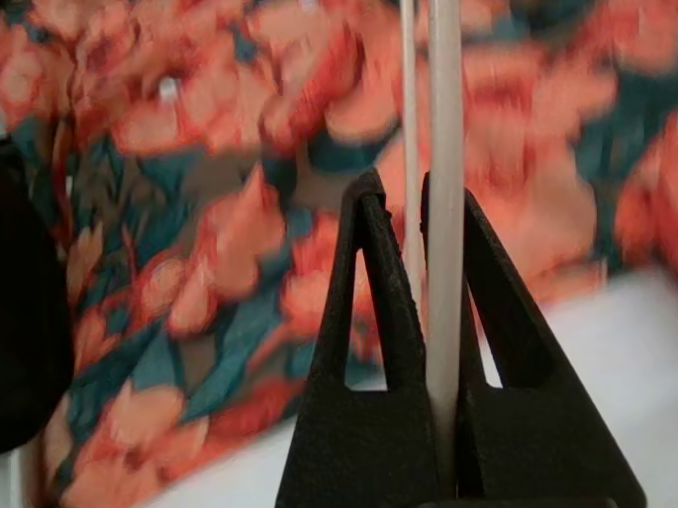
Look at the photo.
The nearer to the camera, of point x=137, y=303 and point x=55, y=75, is point x=137, y=303.
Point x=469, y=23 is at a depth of 0.334 m.
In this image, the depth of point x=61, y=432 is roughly 0.371 m.
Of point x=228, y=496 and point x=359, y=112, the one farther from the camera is point x=359, y=112.
